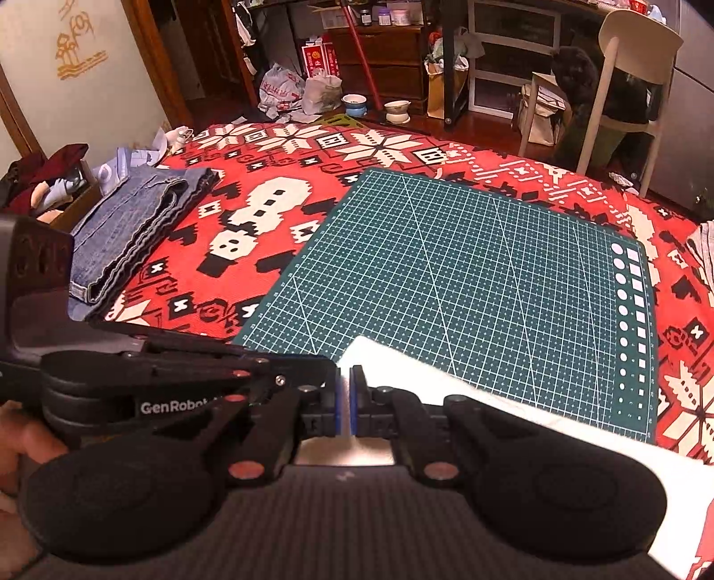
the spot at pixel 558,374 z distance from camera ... 6.7 inches.
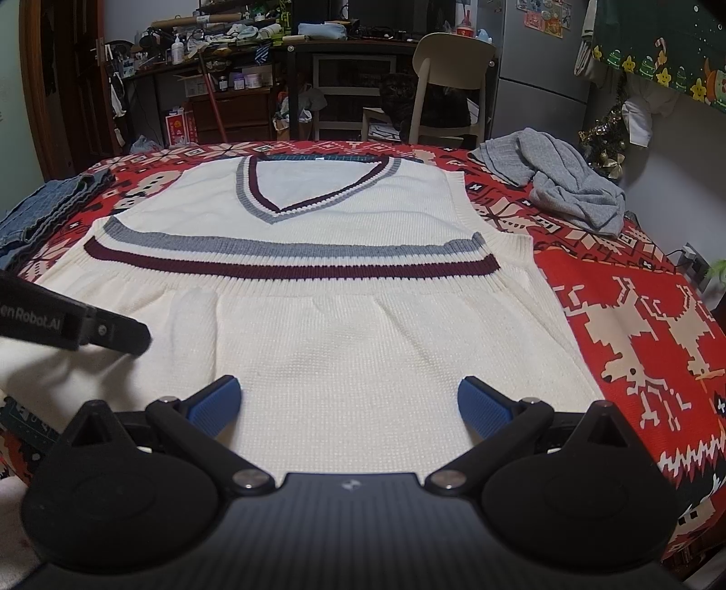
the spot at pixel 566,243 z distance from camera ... 11.1 inches.
